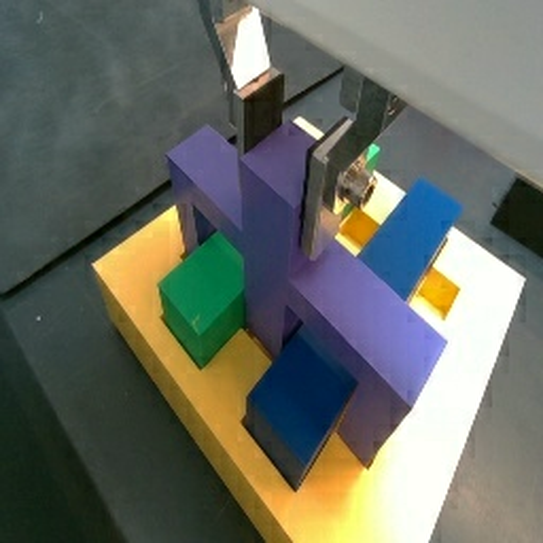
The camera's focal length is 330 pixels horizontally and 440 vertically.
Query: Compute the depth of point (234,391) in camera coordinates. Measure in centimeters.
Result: 19.1
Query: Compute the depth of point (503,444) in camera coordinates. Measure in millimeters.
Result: 245
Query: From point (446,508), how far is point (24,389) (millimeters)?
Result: 295
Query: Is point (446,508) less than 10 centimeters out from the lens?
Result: No
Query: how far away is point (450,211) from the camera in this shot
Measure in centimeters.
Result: 24.7
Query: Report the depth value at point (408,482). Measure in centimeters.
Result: 17.3
